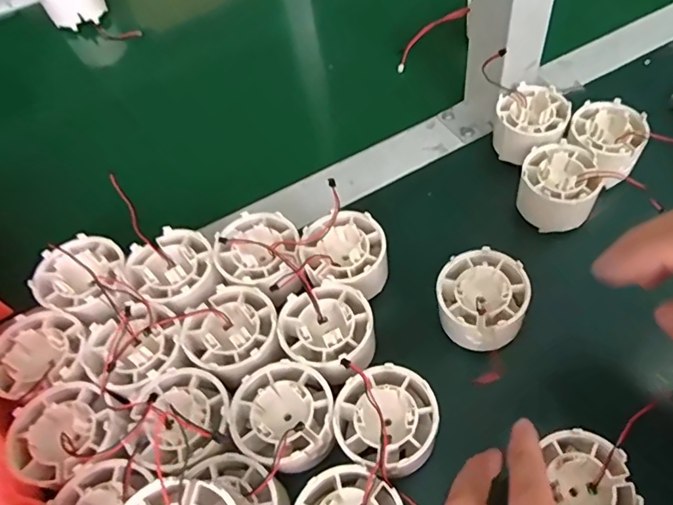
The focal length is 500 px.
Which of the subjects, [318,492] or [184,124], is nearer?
[318,492]

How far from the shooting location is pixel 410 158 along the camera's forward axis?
1.285ft

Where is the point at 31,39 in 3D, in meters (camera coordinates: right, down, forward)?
(-0.348, -0.244, 0.671)

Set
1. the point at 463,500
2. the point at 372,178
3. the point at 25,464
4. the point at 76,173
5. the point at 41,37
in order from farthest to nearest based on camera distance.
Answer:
the point at 76,173
the point at 41,37
the point at 372,178
the point at 25,464
the point at 463,500

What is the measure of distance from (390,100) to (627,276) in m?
0.744

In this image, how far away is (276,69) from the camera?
793 millimetres

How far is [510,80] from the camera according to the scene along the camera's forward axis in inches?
14.41

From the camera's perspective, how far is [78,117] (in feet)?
2.372

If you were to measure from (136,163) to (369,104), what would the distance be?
1.223 feet

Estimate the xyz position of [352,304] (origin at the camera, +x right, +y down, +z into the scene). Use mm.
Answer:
(11, 31, 286)

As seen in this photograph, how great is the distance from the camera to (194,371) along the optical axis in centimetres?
27.5

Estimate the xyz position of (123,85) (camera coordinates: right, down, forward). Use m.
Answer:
(-0.272, -0.216, 0.732)

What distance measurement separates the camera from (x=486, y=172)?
0.391m

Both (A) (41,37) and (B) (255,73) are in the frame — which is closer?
(A) (41,37)

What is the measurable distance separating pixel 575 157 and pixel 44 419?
34.7cm

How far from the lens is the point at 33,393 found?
0.282 m

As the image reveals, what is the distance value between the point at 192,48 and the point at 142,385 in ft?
1.935

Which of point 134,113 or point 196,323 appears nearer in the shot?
point 196,323

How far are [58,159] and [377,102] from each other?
473 millimetres

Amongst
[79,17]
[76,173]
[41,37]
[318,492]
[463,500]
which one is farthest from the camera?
[76,173]

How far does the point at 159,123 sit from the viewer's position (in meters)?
0.770

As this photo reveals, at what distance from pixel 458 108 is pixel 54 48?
52.5 centimetres

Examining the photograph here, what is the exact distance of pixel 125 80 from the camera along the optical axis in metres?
0.731
